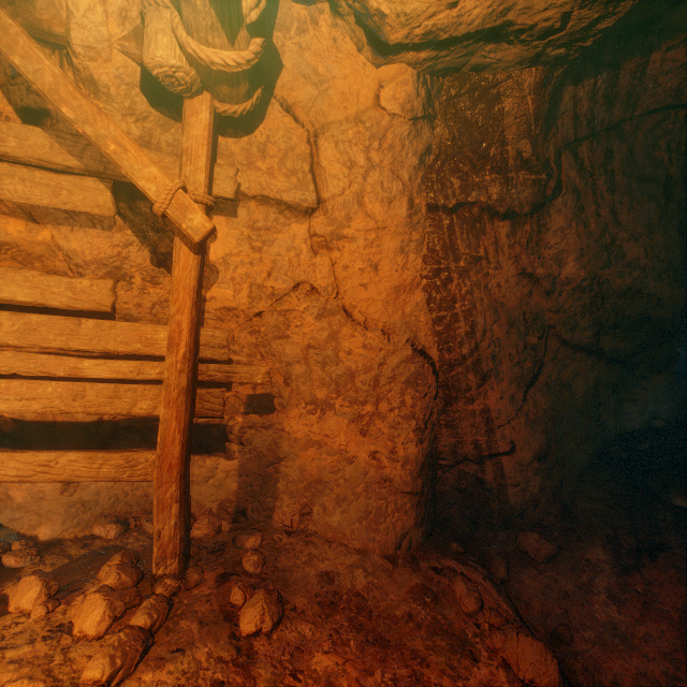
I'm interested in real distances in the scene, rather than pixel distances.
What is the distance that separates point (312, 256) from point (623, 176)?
11.7 feet

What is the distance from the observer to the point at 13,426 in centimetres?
309

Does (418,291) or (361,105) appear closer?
(361,105)

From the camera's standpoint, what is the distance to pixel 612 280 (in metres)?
3.98

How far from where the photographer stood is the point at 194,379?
266 centimetres

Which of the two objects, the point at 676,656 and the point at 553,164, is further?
the point at 553,164

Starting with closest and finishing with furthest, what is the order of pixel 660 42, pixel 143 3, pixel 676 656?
pixel 143 3 → pixel 676 656 → pixel 660 42

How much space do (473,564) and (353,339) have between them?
7.93 ft

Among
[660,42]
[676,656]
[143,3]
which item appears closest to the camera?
[143,3]

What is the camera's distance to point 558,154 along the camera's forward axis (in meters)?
3.56

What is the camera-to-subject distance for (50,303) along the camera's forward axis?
97.7 inches

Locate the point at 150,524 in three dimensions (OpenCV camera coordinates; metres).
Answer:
(-1.92, 1.81, 3.43)

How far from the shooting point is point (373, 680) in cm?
217

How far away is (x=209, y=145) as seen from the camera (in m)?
2.40

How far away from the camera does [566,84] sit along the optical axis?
3.28 metres

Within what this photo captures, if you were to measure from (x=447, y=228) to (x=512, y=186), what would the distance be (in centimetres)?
77

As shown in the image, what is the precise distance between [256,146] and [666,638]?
4.88 m

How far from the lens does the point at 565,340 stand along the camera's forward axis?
4.12 metres

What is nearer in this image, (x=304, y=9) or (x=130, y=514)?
(x=304, y=9)

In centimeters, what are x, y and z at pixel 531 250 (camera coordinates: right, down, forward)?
(201, -99, 366)

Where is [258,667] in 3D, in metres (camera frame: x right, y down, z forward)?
(-0.54, 2.04, 2.16)

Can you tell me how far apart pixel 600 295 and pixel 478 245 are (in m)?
1.79

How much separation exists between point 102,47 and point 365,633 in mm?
4372
